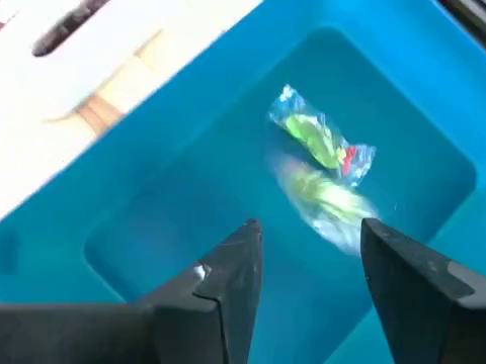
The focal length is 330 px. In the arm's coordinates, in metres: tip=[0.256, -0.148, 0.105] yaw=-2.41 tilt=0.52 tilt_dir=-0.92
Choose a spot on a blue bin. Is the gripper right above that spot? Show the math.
Blue bin: at (159, 211)
Where the gripper would land: (297, 235)
Gap right in the picture: about -0.089 m
Gap up in the picture: about 0.014 m
Picture right, in the arm's axes = (cos(yaw), sin(yaw)) = (cos(-2.41), sin(-2.41)) = (-0.744, -0.668)
Picture up, in the arm's axes = (-sin(yaw), cos(yaw)) = (0.668, -0.744)
Move = gap right * picture right + gap up * picture up = -0.089 * (-0.744, -0.668) + 0.014 * (0.668, -0.744) = (0.076, 0.049) m
Goal = tip + move = (0.256, -0.148) + (0.076, 0.049) = (0.332, -0.099) m
Distance to move = sqrt(0.076^2 + 0.049^2) = 0.090 m
Lined up (within 0.02 m)? 0.090 >= 0.02, so no
